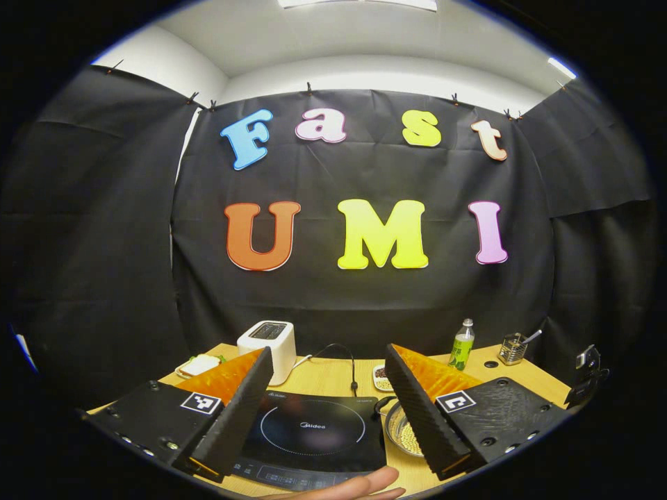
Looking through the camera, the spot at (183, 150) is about 81.8cm away.
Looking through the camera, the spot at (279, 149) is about 83.0cm away.
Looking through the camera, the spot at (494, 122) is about 75.7cm away.
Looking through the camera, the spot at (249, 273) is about 80.2cm away.
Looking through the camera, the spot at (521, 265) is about 67.8cm away.
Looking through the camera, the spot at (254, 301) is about 79.5cm away.
